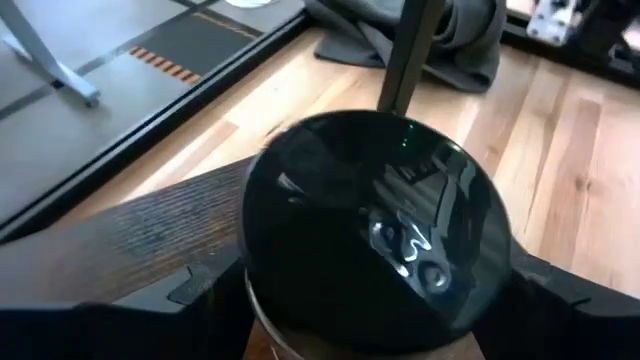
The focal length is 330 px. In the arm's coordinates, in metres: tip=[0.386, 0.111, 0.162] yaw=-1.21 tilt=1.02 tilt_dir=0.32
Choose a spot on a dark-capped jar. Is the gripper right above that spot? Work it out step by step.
Dark-capped jar: at (375, 230)
Going straight down, the gripper lands at: (351, 239)
Error right in the image ≈ 0.001 m
Error up in the image ≈ -0.014 m (measured parallel to the ground, though from here the point appears above the landing spot)
Image right, in the arm's axes = (cos(yaw), sin(yaw)) = (cos(-1.21), sin(-1.21)) = (0.353, -0.936)
Image up, in the arm's axes = (-sin(yaw), cos(yaw)) = (0.936, 0.353)
Move = error right × image right + error up × image up = 0.001 × (0.353, -0.936) + (-0.014) × (0.936, 0.353) = (-0.013, -0.006) m
Target = tip + move = (0.386, 0.111) + (-0.013, -0.006) = (0.373, 0.105) m
Length of the move = √((-0.013)² + (-0.006)²) = 0.014 m
Lined up (within 0.02 m)? 0.014 < 0.02, so yes
